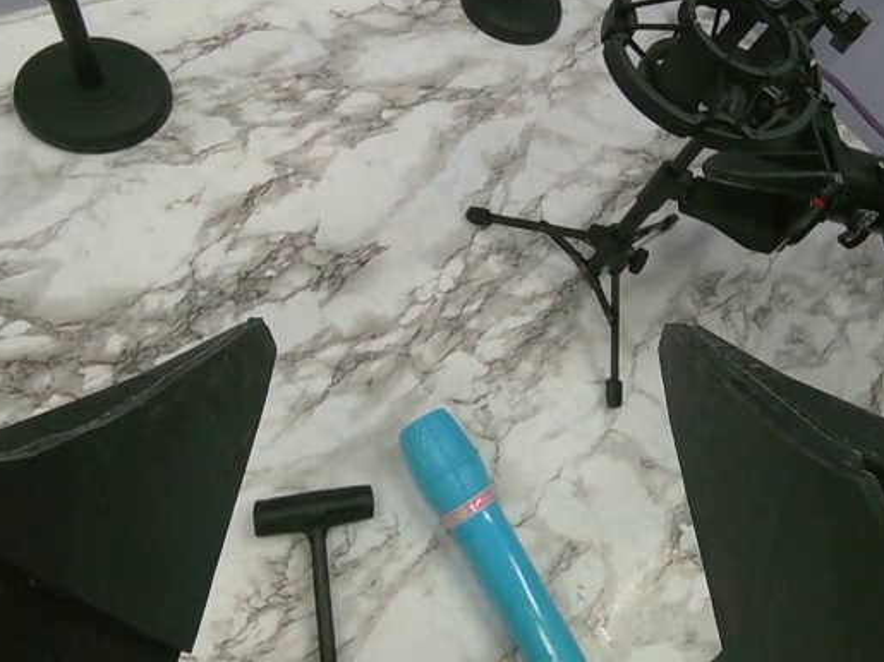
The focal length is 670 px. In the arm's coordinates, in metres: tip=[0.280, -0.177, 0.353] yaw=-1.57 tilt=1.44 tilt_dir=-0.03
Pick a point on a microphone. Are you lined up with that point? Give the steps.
Microphone: at (443, 457)
Going straight down, the gripper lands at: (355, 562)
Gap right in the picture: about 0.046 m
Gap up in the picture: about 0.059 m
Picture right, in the arm's axes = (cos(yaw), sin(yaw)) = (cos(-1.57), sin(-1.57)) = (0.001, -1.000)
Picture up, in the arm's axes = (-sin(yaw), cos(yaw)) = (1.000, 0.001)
Move = gap right * picture right + gap up * picture up = 0.046 * (0.001, -1.000) + 0.059 * (1.000, 0.001) = (0.059, -0.046) m
Target = tip + move = (0.280, -0.177) + (0.059, -0.046) = (0.339, -0.223) m
Length of the move = sqrt(0.059^2 + (-0.046)^2) = 0.075 m
Lined up (within 0.02 m)? 0.075 >= 0.02, so no
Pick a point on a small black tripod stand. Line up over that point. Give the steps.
Small black tripod stand: at (618, 242)
Going straight down, the gripper lands at: (355, 562)
Gap right in the picture: about 0.167 m
Gap up in the picture: about 0.222 m
Picture right, in the arm's axes = (cos(yaw), sin(yaw)) = (cos(-1.57), sin(-1.57)) = (0.001, -1.000)
Picture up, in the arm's axes = (-sin(yaw), cos(yaw)) = (1.000, 0.001)
Move = gap right * picture right + gap up * picture up = 0.167 * (0.001, -1.000) + 0.222 * (1.000, 0.001) = (0.222, -0.167) m
Target = tip + move = (0.280, -0.177) + (0.222, -0.167) = (0.502, -0.344) m
Length of the move = sqrt(0.222^2 + (-0.167)^2) = 0.278 m
Lined up before the move (within 0.02 m)? 0.278 >= 0.02, so no
